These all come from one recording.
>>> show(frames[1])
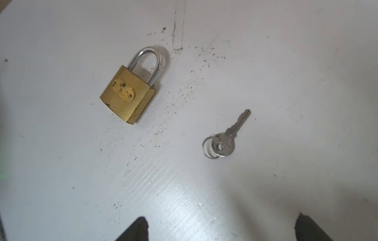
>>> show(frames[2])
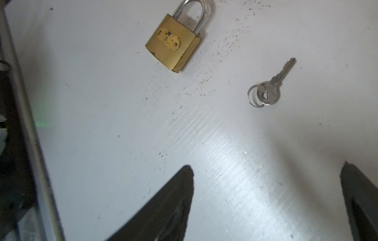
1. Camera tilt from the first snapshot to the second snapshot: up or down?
down
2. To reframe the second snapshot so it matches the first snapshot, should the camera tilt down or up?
up
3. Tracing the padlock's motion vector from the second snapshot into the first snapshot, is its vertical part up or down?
down
